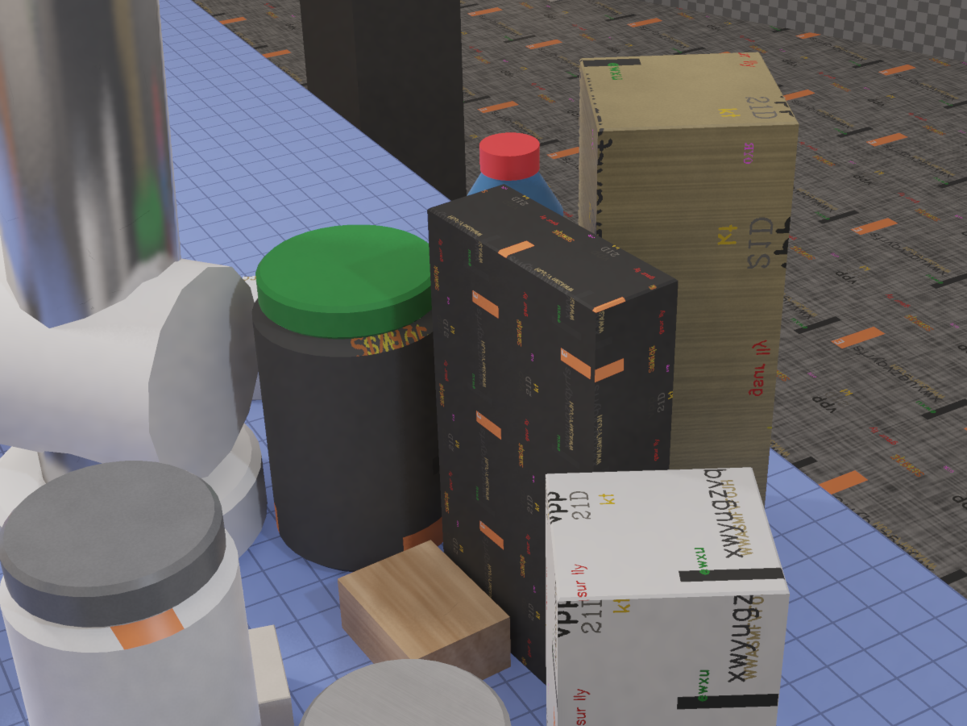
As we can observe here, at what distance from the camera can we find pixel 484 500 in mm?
590

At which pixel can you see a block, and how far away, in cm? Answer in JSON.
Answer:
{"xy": [425, 613], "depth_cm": 59.7}

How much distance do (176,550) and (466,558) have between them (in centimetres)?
20.2

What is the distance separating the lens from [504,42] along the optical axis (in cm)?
328.6

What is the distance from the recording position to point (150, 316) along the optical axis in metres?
0.59

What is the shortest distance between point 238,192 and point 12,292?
0.40 metres

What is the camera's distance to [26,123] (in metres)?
0.57

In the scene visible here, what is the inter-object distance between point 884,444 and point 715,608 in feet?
5.09

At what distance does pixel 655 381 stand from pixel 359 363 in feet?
0.45

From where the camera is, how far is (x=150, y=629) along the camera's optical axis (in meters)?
0.43

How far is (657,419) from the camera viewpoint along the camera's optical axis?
525 millimetres

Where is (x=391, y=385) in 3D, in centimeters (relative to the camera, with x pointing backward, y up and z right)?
(-60.9, -0.9, -3.7)

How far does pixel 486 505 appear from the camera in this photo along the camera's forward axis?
0.59 metres

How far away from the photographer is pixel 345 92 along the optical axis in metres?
2.31

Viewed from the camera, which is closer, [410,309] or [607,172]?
[607,172]

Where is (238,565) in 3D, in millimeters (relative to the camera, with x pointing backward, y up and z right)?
(-462, -62, -75)

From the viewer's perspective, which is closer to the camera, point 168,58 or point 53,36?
point 53,36

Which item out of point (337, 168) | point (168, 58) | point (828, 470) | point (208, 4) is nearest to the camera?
point (337, 168)
